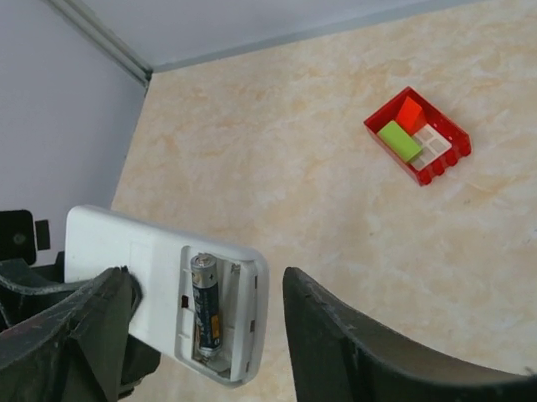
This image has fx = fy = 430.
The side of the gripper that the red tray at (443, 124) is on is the right.
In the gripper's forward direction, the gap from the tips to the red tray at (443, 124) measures 299 millimetres.
